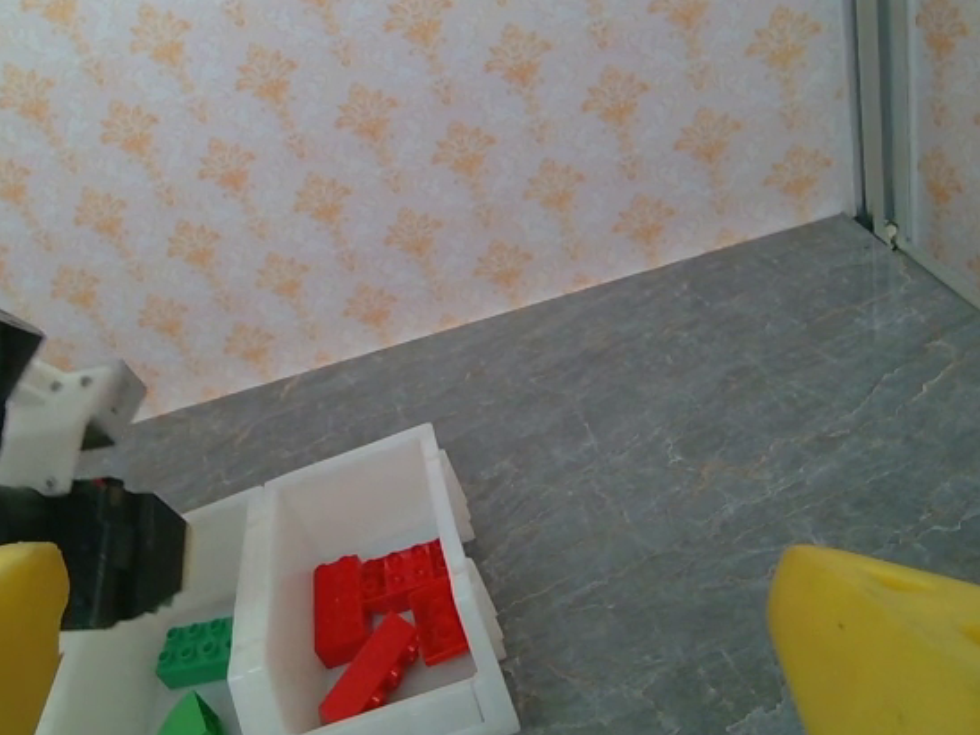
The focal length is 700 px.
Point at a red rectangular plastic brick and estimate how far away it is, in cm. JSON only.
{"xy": [372, 675], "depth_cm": 37.3}
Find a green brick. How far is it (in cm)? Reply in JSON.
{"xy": [194, 657], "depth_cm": 43.8}
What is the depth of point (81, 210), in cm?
68.5
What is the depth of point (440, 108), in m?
0.628
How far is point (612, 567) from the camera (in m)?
0.415
